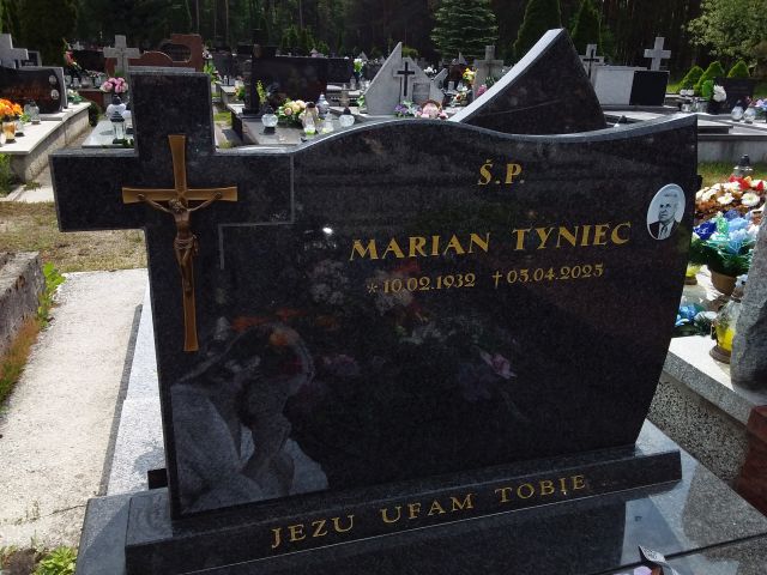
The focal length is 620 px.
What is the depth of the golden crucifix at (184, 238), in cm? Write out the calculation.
Edges: (169, 135), (196, 351)
Real size ≈ 34.8 cm
Size in the image = √((196 - 169)² + (351 - 135)²) = 218 px
Distance = focal length · real size / size in the image = 620 · 34.8 / 218 = 99.0 cm
